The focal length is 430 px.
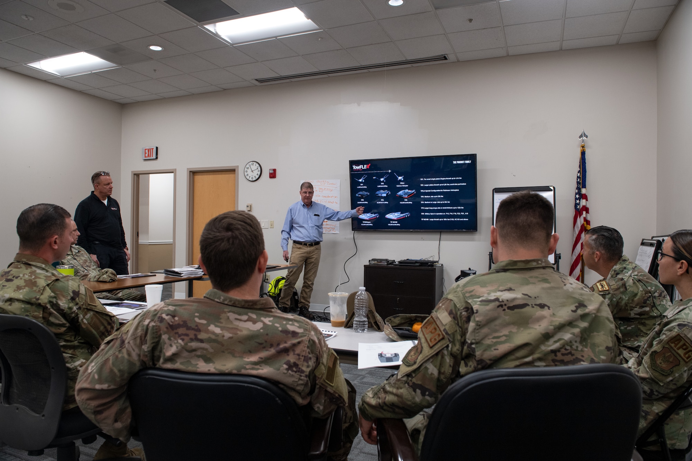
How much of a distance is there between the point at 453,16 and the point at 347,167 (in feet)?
7.11

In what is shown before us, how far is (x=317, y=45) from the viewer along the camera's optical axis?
4.57 metres

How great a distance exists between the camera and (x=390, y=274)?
4703mm

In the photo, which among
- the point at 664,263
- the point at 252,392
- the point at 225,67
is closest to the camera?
the point at 252,392

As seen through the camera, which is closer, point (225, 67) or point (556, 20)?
point (556, 20)

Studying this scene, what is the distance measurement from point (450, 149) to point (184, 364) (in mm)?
4482

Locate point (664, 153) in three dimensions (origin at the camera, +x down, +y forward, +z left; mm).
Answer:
(-714, 3992, -2963)

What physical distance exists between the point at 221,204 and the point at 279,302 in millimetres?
1791

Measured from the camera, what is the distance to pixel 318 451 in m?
1.00

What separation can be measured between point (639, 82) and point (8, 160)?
7257 millimetres

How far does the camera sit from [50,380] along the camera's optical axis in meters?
1.44

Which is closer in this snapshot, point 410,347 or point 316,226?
point 410,347

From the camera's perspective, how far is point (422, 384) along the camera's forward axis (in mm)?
1028

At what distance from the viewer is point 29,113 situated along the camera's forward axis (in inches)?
220

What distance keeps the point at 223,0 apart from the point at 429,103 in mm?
2508

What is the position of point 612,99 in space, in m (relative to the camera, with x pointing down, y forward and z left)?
(-1.34, 4.40, -2.74)

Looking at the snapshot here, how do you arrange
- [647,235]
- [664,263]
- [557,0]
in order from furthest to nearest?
[647,235], [557,0], [664,263]

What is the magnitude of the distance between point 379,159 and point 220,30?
2.20m

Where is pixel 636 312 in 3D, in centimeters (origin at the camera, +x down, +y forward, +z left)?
(37, 196, -132)

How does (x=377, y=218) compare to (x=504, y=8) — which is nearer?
(x=504, y=8)

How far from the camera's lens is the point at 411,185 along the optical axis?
198 inches

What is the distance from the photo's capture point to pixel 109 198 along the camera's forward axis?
167 inches

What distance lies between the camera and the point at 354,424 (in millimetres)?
1307
